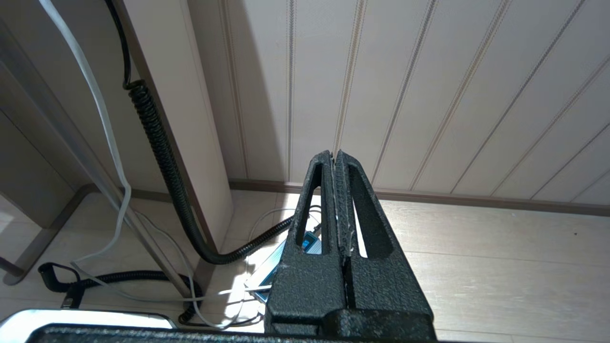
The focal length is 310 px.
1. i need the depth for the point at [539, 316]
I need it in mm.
698
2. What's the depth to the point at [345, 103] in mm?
680
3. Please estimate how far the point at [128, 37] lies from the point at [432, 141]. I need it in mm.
635
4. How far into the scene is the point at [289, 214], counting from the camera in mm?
905
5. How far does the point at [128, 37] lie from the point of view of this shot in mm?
347
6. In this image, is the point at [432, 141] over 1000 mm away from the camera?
No.
